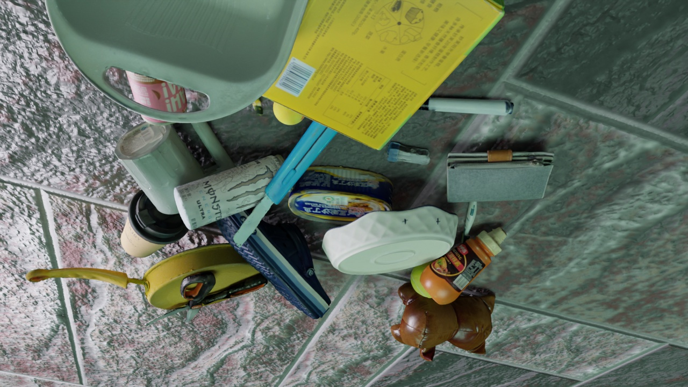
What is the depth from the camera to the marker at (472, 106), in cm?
58.1
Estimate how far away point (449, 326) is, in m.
0.833
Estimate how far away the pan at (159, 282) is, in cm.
80.7
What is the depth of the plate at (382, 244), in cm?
72.7
